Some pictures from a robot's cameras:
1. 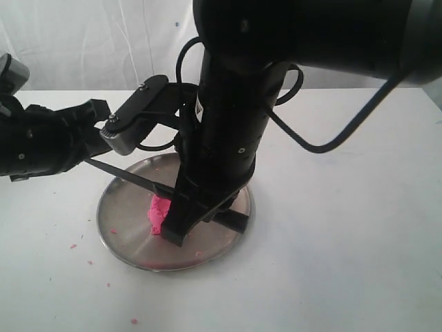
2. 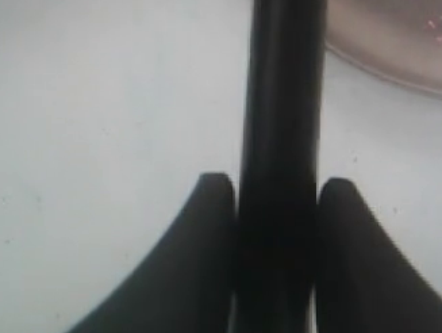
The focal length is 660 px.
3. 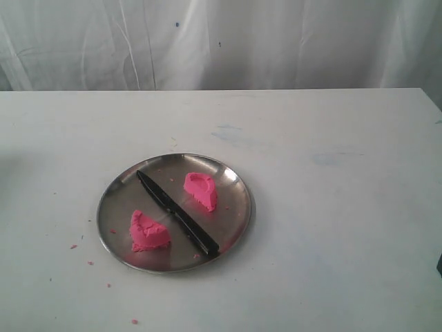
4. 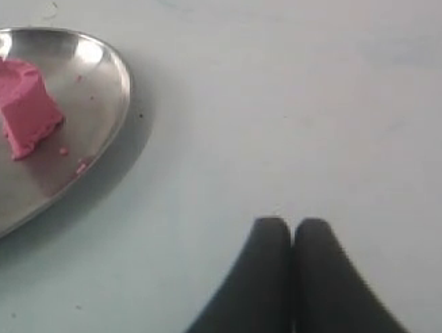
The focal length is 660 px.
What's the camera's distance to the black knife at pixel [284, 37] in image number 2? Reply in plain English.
It's 0.120 meters away.
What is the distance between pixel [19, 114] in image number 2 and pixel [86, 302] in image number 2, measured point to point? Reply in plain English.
It's about 0.093 meters.
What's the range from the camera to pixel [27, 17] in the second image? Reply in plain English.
Depth: 0.300 meters.
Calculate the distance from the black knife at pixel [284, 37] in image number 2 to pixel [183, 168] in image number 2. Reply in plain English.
Approximately 0.199 meters.
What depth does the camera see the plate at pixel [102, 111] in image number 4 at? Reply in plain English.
Depth: 0.489 meters.
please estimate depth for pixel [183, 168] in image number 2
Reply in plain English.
0.315 meters or so.
